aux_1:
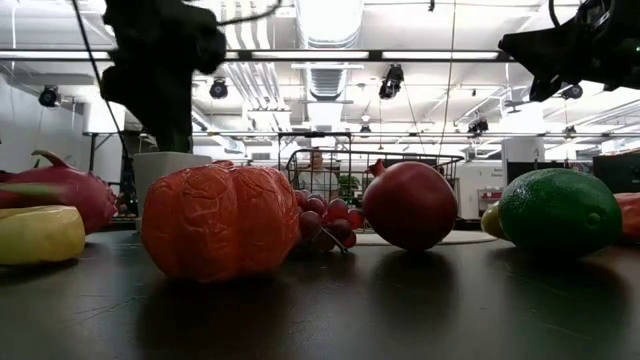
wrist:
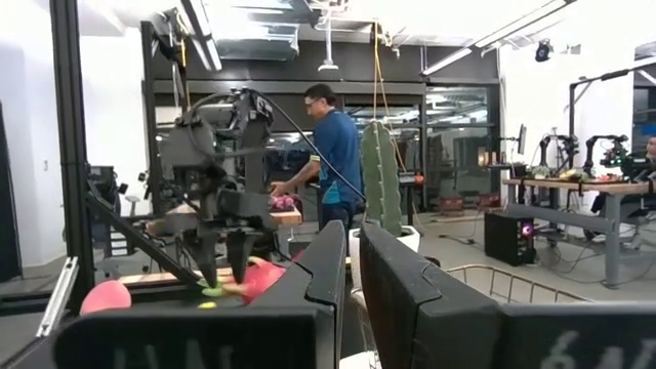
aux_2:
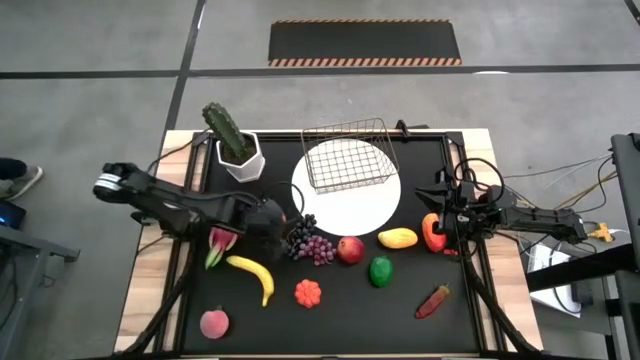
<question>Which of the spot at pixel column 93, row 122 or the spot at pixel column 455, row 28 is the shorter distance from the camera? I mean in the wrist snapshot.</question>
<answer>The spot at pixel column 93, row 122</answer>
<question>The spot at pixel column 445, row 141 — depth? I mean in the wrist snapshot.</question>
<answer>525 cm</answer>
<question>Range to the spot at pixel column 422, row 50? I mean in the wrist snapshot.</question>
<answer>512 cm</answer>
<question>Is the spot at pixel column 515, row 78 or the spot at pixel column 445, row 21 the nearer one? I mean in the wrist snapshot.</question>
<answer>The spot at pixel column 445, row 21</answer>
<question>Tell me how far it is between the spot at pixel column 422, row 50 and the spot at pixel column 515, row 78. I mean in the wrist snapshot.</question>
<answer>153 cm</answer>
